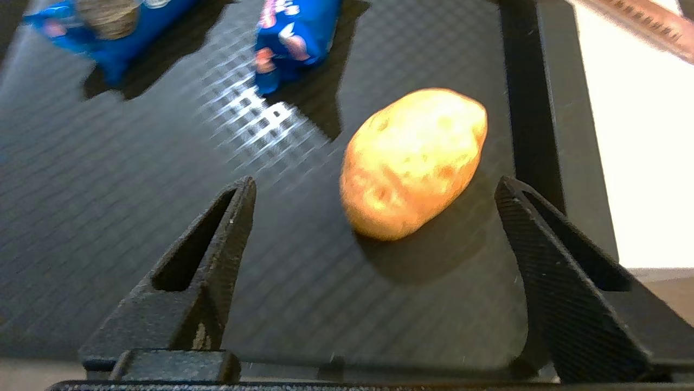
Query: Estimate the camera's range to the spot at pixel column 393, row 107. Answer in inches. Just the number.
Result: 7.0
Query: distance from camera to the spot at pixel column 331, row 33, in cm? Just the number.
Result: 22.0
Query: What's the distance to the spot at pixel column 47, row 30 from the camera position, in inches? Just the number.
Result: 8.0
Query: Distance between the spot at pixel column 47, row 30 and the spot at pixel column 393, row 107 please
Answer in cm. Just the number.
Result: 20.6
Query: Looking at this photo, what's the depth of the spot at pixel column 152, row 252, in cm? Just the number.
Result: 20.2
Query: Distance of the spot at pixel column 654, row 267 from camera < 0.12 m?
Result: no
